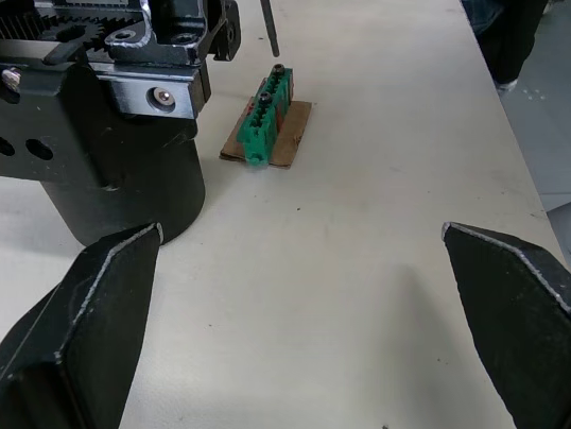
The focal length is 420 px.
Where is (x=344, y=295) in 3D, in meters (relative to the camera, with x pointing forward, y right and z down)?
(0.121, 0.017, 0.023)

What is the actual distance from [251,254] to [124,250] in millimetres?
56

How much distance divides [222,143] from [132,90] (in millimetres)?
82

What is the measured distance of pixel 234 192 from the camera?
15.2 centimetres

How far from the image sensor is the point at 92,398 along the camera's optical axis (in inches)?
2.50

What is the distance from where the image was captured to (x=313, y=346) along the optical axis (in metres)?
0.111

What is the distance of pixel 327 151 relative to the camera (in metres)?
0.164

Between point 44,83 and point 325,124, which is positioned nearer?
point 44,83

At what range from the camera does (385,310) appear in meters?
0.117

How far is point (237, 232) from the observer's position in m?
0.139

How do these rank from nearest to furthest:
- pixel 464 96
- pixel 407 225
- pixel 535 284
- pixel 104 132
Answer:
pixel 535 284 → pixel 104 132 → pixel 407 225 → pixel 464 96

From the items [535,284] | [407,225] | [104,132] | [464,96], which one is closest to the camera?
[535,284]

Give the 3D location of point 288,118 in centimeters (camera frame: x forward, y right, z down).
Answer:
(17.6, 0.1, -4.0)

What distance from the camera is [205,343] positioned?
0.373 feet

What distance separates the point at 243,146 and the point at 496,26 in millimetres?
901

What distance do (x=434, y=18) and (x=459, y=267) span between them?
18.5 cm

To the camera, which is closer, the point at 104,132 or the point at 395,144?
the point at 104,132

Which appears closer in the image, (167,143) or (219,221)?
(167,143)

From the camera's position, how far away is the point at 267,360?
110 mm

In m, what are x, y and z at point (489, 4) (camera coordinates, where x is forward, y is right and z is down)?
(0.812, 0.395, -0.405)

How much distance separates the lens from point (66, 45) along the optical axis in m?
0.087

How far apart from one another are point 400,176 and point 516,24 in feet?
2.854

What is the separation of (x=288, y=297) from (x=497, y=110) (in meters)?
0.121
